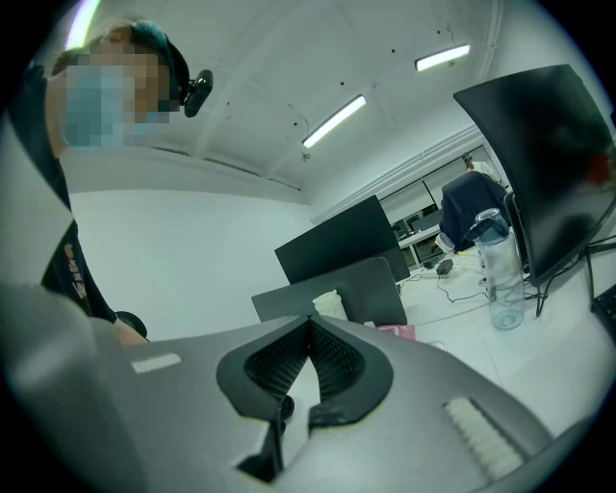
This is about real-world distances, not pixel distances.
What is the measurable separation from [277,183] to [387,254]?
130.99 inches

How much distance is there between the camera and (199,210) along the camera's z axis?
1.63 m

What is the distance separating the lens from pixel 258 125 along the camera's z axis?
1979 millimetres

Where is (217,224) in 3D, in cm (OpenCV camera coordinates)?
(-124.0, -26.3, 173.5)

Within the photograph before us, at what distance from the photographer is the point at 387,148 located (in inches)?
93.77

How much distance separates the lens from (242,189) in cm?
240.1

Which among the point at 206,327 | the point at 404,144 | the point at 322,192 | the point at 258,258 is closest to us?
the point at 206,327

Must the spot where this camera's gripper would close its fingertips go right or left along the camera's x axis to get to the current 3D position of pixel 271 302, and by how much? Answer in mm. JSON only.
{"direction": "left", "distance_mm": 199}

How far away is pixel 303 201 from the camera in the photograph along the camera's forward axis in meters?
3.73

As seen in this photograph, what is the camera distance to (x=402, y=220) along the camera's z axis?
9.414ft

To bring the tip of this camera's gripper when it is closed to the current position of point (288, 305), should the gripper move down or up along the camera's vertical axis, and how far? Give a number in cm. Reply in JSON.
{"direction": "down", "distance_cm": 24.4}

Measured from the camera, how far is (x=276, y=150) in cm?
263.9

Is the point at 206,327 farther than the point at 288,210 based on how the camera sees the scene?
No

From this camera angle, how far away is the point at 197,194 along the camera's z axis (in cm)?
169.8

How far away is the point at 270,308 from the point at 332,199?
3033 mm

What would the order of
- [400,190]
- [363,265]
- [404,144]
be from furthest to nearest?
[400,190], [404,144], [363,265]

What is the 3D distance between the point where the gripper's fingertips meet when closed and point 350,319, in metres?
0.46

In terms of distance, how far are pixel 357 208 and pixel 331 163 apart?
317.9 centimetres

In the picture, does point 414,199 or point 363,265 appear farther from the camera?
point 414,199

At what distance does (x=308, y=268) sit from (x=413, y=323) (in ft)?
1.70

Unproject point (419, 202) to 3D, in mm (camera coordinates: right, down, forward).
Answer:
(2320, -892, 2608)

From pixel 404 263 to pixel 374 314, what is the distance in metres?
0.24

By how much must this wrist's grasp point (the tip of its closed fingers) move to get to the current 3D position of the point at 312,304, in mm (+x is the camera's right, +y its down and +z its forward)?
(16, 199, 475)

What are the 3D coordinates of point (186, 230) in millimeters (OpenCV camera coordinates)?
(-1452, -163, 1398)

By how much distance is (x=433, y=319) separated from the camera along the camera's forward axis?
34.6 centimetres

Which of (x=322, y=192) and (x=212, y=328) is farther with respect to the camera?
(x=322, y=192)

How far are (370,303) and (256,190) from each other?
9.371 ft
